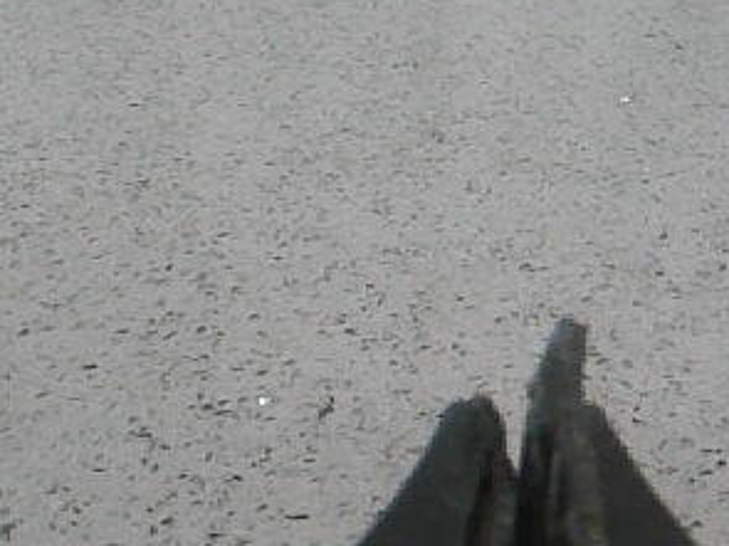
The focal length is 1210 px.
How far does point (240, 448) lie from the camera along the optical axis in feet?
0.792

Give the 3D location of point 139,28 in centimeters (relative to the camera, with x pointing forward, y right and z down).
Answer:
(45.9, -8.2, -9.0)

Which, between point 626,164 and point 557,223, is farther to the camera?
point 626,164

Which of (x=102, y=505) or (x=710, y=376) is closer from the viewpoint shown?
(x=102, y=505)

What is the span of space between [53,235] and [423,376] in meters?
0.112

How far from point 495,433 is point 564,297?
0.180m

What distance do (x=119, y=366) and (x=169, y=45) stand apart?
0.669ft

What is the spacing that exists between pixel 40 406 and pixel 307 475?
0.059m

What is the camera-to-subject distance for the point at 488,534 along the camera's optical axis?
96mm

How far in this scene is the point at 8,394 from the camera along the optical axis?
0.854 ft

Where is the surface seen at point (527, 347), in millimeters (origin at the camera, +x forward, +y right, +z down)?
(269, 36, 17)

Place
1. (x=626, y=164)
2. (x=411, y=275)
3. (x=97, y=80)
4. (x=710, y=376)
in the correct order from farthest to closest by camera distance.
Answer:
(x=97, y=80) > (x=626, y=164) > (x=411, y=275) > (x=710, y=376)

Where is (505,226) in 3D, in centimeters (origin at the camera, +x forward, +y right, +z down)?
(31.9, 3.7, -1.2)

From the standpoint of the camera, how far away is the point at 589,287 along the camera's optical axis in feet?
0.952

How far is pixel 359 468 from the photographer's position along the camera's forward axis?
0.235m

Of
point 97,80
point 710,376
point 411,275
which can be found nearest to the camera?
point 710,376

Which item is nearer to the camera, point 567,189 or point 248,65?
point 567,189

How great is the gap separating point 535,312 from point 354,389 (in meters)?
0.050

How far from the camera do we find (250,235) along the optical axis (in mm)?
317

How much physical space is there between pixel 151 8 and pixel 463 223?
21.1cm

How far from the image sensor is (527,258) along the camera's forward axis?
0.304 meters

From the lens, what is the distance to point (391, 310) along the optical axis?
11.16 inches

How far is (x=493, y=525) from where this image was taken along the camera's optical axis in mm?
100
